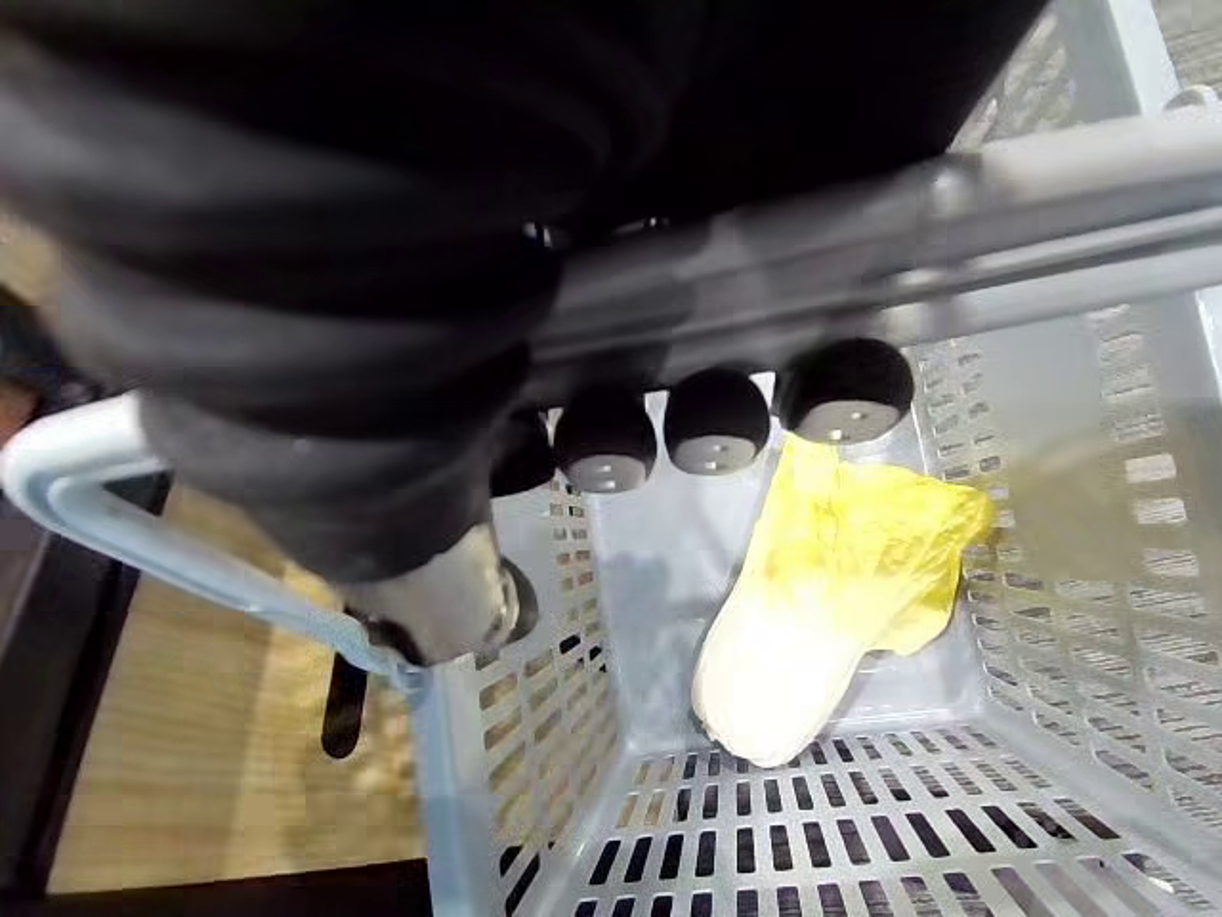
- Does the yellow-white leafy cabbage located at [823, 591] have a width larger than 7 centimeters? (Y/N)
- Y
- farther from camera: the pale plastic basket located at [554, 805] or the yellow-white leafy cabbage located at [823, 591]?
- the yellow-white leafy cabbage
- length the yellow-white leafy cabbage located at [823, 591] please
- 16.2 centimeters
